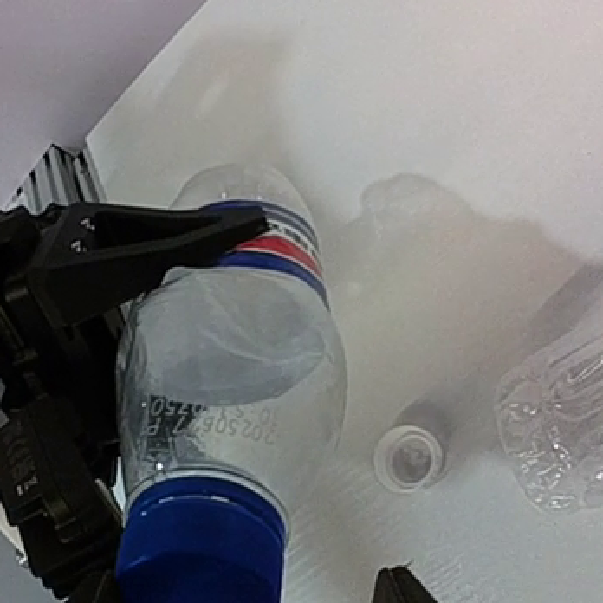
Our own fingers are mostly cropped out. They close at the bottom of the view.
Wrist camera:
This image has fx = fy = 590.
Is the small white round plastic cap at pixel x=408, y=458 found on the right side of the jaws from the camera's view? yes
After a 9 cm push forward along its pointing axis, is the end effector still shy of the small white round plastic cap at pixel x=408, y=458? yes
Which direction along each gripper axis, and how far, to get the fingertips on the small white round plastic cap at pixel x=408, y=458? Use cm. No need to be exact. right by 8 cm, down by 10 cm, forward by 15 cm
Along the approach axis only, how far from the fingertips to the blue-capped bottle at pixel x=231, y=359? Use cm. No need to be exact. about 7 cm
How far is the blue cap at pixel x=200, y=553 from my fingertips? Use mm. about 14 mm
